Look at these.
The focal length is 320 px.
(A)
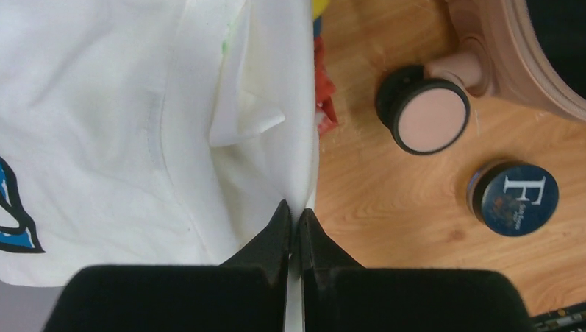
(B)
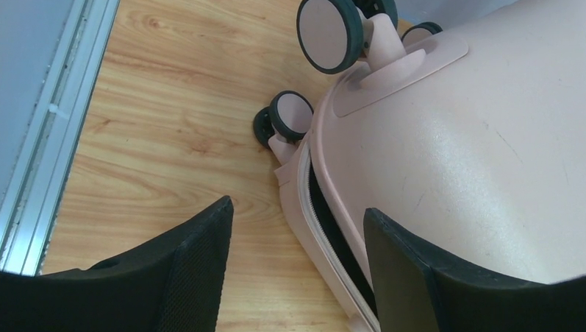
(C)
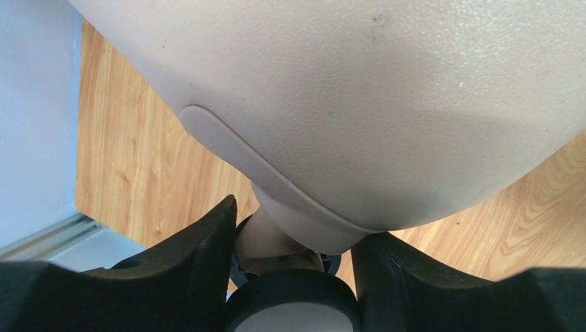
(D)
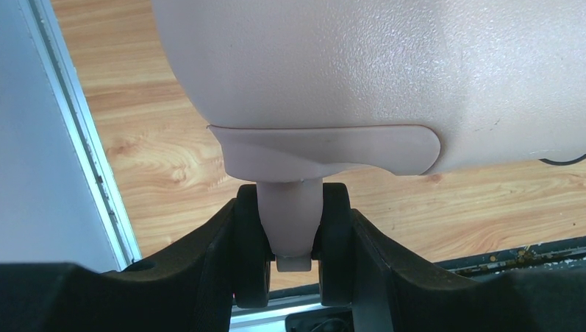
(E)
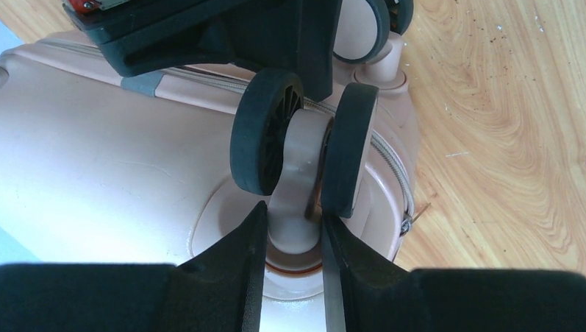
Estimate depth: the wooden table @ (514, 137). 27.3 centimeters
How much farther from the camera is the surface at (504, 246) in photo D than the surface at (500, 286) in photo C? 35.1 centimeters
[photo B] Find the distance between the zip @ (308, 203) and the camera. 25.7 centimeters
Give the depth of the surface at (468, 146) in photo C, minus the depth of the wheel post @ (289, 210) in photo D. -2.0 centimeters
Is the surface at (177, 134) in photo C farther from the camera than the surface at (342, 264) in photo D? yes
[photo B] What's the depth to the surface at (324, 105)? 25.1 centimeters
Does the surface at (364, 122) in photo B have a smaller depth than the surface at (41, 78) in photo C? yes
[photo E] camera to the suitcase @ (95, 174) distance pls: 19.8 centimeters
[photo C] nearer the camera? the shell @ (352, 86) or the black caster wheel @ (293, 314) the shell
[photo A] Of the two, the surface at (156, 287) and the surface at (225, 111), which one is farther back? the surface at (225, 111)
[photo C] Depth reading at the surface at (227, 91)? 8.2 centimeters
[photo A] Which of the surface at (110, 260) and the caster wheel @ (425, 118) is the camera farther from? the surface at (110, 260)
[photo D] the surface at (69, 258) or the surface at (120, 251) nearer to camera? the surface at (69, 258)
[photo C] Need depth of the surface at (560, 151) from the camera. 26.4 centimeters
